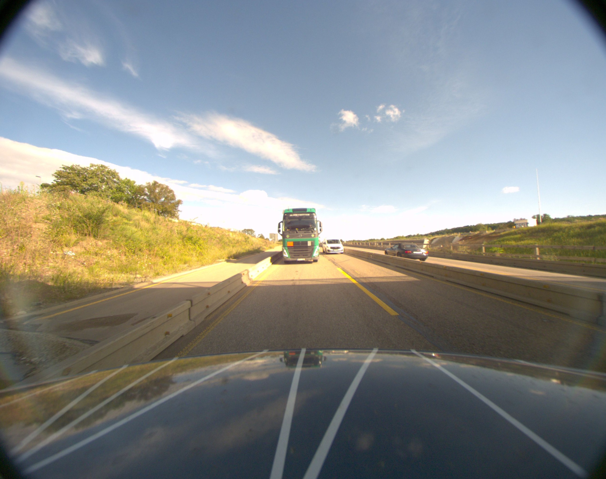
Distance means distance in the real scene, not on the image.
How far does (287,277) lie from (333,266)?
157 inches

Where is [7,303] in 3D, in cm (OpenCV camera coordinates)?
(-682, 142, 489)

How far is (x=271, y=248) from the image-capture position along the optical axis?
40.8 m

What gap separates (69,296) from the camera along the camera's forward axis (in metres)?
6.05

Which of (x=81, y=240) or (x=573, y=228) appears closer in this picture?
(x=81, y=240)

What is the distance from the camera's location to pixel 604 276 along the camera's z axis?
8.50 meters

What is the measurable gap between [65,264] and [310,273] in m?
11.4

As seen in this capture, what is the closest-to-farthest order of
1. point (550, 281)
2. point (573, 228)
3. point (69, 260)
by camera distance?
point (550, 281) < point (69, 260) < point (573, 228)

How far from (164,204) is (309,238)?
2206 inches

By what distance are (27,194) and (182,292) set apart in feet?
49.7

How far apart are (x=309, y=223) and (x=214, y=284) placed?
8942 millimetres

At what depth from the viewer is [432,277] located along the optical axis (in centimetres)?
790

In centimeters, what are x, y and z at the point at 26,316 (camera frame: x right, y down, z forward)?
(-626, 168, 480)

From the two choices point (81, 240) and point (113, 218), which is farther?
point (113, 218)

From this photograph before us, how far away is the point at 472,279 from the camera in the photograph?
239 inches

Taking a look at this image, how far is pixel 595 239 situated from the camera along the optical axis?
33492 millimetres

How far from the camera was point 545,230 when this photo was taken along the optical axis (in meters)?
45.2

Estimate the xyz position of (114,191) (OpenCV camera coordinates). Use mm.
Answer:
(-46905, -12509, 52516)

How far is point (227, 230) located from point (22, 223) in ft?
113

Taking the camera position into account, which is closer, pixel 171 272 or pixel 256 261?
pixel 171 272

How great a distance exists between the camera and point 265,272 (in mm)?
11406

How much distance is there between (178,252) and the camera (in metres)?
16.0

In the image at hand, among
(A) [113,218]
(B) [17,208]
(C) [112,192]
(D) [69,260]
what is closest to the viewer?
(D) [69,260]
